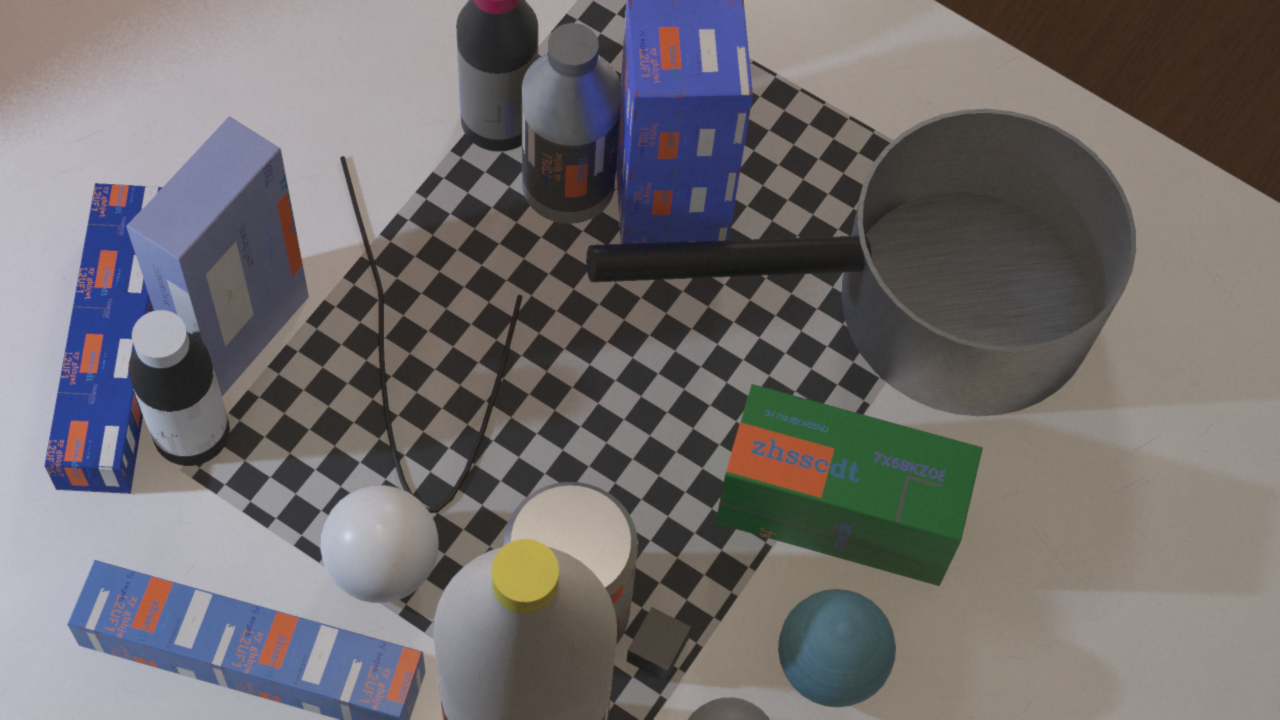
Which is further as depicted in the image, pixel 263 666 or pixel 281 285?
pixel 281 285

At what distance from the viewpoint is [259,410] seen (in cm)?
133.3

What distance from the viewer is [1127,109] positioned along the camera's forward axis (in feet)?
8.557

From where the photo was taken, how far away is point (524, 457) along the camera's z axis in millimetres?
1327

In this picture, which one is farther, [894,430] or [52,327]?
[52,327]

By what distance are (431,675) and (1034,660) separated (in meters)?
0.358

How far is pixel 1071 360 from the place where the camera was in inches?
51.92

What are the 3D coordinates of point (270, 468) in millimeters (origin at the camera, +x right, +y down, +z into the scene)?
(-226, 66, 1316)

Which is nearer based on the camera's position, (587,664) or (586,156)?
(587,664)

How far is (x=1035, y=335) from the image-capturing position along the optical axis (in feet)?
4.521

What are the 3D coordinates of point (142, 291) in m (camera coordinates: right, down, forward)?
(-0.306, -0.042, 1.325)

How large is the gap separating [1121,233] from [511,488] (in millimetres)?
406

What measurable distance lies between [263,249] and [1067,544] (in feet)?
1.696

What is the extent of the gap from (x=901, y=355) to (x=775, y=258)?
106mm

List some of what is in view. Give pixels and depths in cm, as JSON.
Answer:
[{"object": "bottle", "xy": [570, 128], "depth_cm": 130.4}]

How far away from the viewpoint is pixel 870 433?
1.264 m

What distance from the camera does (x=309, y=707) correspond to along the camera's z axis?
1.241 meters

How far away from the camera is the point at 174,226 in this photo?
3.894 ft
